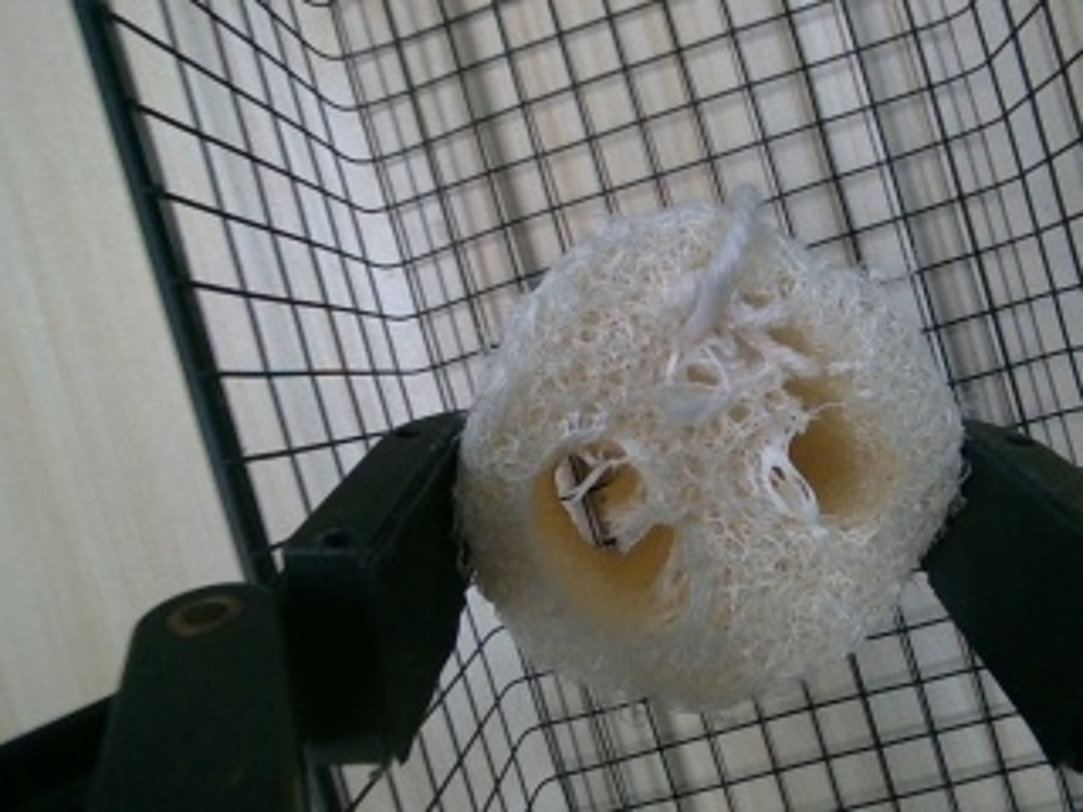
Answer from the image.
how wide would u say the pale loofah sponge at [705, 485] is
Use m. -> 0.049 meters
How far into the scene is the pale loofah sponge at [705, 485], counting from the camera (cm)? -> I'd say 7.2 centimeters.
